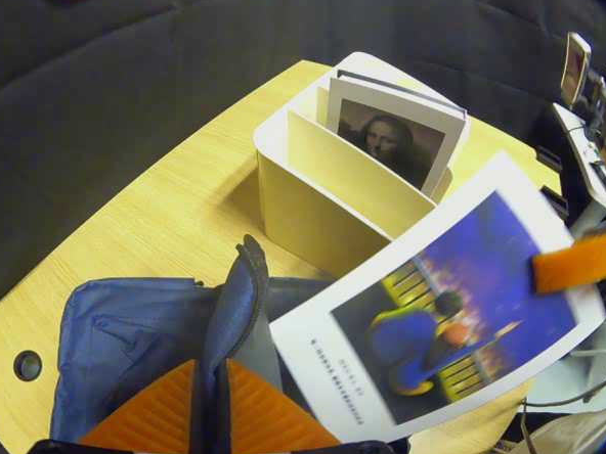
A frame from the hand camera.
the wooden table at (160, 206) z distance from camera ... 49.5 cm
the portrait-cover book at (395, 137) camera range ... 37.8 cm
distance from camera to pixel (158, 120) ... 45.0 cm
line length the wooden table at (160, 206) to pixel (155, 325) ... 26.5 cm
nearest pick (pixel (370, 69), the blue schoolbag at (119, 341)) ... The blue schoolbag at (119, 341)
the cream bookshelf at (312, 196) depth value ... 35.4 cm
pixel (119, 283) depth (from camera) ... 30.8 cm
